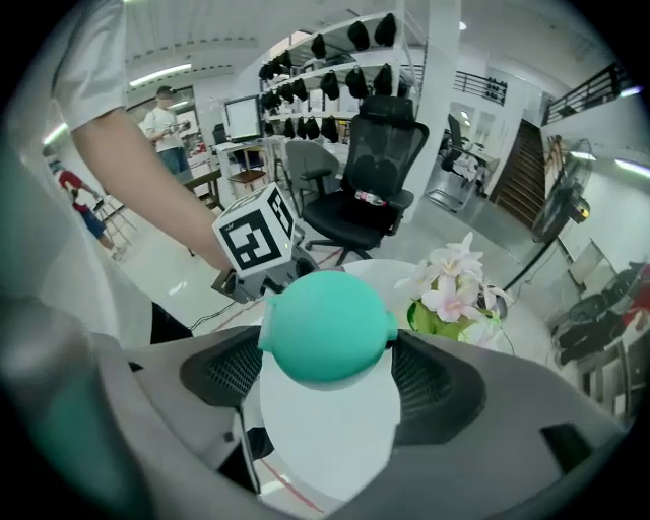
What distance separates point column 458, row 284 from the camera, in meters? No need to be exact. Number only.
0.16
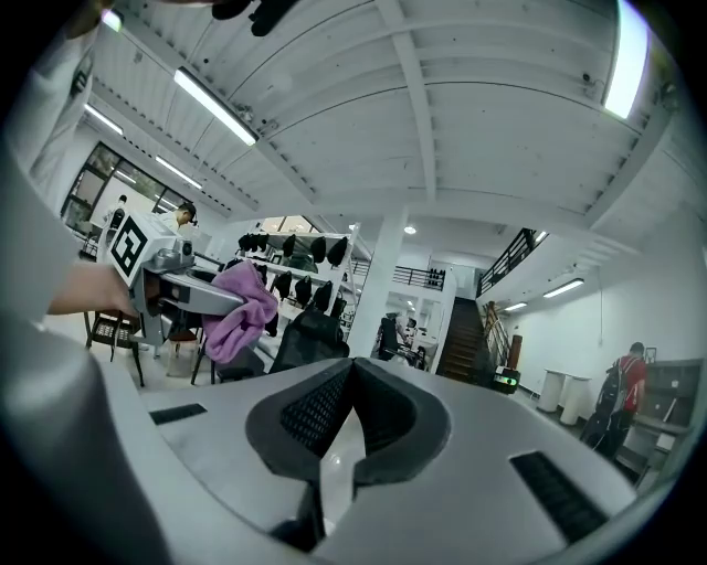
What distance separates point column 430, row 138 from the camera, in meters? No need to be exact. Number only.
1.14
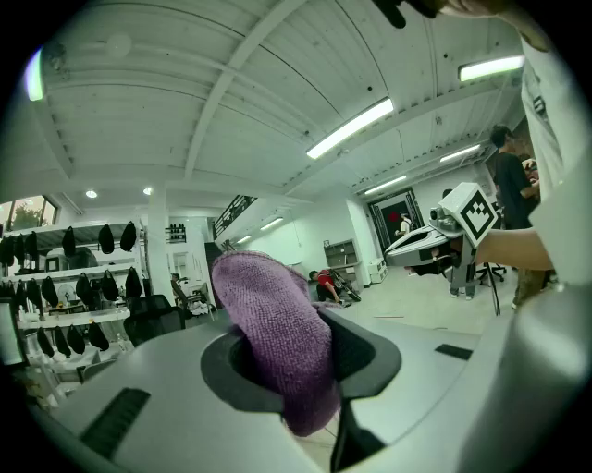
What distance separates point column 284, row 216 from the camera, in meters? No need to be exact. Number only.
4.86
